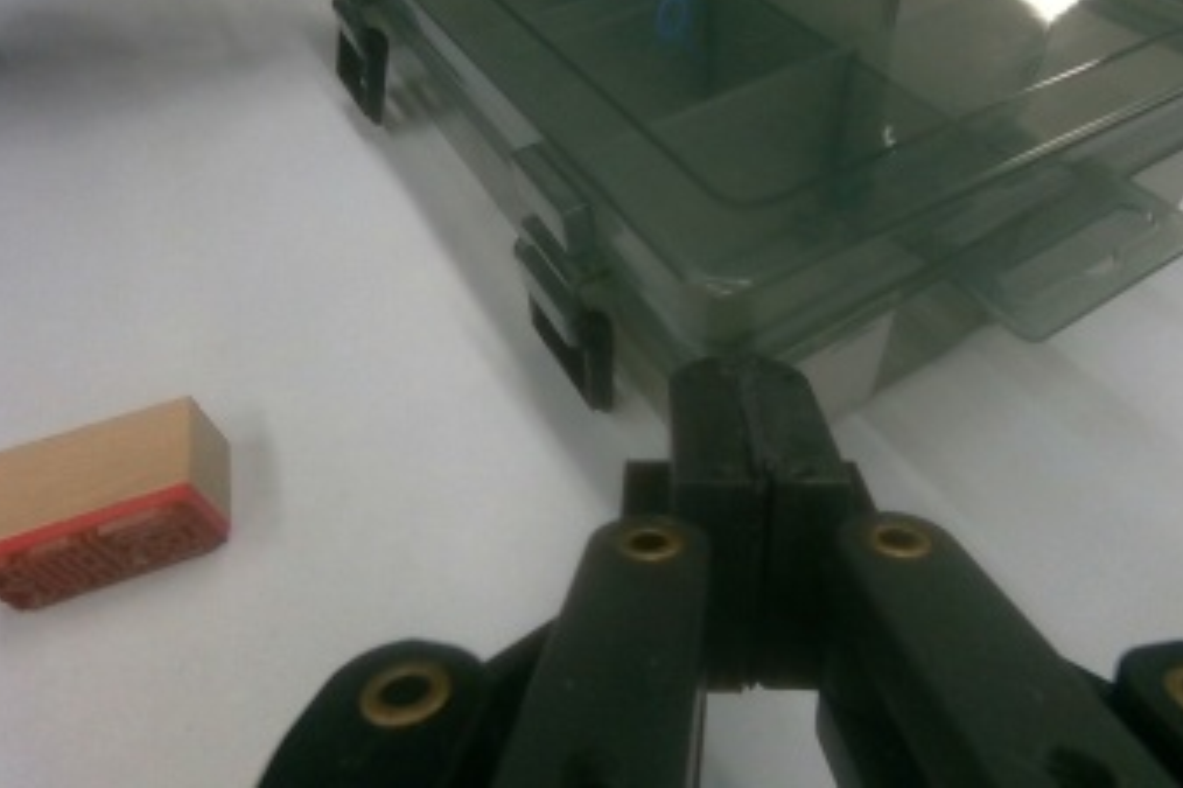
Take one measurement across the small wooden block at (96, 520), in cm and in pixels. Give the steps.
True span ≈ 2.7 cm
Edges: (70, 431), (113, 578)
Span in the image = √((113 − 70)² + (578 − 431)²) = 153 px
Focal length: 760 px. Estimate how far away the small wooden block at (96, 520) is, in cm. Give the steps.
Depth = focal length × true span / span in the image = 760 × 2.7 / 153 = 13.4 cm
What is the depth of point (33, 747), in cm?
11.8
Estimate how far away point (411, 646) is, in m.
0.06
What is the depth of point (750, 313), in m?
0.10
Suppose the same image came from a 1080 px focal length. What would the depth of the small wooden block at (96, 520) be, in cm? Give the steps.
Depth = focal length × true span / span in the image = 1080 × 2.7 / 153 = 19.1 cm
